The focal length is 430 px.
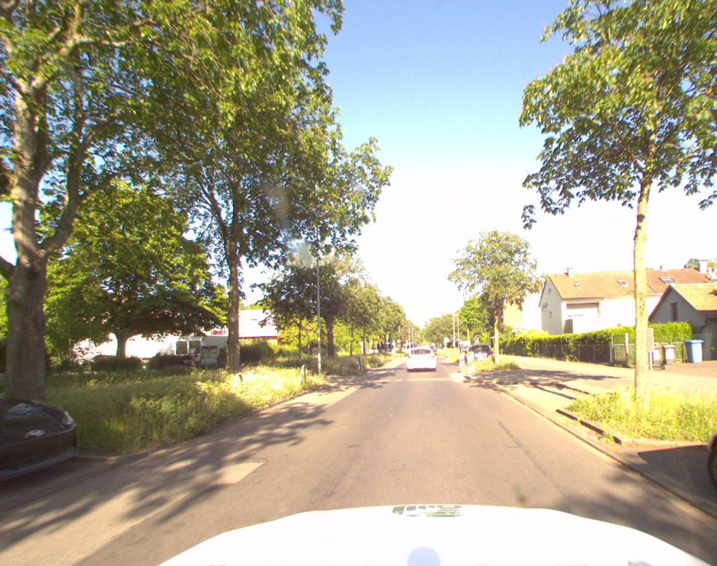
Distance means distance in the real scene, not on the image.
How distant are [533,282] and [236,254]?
55.7 ft

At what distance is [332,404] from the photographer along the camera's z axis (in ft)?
38.2

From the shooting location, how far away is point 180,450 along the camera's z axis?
7.05m

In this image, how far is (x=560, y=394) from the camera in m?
11.3

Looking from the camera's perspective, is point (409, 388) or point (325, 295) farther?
point (325, 295)

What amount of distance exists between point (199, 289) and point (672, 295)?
29.6 metres

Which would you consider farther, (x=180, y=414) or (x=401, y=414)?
(x=401, y=414)

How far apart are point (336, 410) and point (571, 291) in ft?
129

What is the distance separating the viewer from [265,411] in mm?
11170

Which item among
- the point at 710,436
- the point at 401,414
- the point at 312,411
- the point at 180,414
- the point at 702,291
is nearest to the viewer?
the point at 710,436

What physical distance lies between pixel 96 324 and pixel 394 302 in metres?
49.3

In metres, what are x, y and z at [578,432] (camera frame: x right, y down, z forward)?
(3.77, 2.51, 6.60)

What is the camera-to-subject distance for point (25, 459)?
5378mm

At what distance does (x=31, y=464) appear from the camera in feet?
17.9

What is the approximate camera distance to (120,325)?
25428 millimetres

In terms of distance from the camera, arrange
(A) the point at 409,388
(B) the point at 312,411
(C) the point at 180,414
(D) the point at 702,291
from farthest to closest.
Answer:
(D) the point at 702,291 > (A) the point at 409,388 > (B) the point at 312,411 > (C) the point at 180,414

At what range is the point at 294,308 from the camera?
963 inches

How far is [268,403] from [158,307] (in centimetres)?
1573

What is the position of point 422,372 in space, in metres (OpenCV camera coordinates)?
(3.73, 5.05, 23.81)

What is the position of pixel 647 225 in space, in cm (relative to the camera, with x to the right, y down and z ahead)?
(538, -109, 744)

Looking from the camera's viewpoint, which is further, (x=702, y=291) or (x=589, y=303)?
(x=589, y=303)

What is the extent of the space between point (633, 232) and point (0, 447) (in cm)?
971

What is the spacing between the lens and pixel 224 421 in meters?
9.57
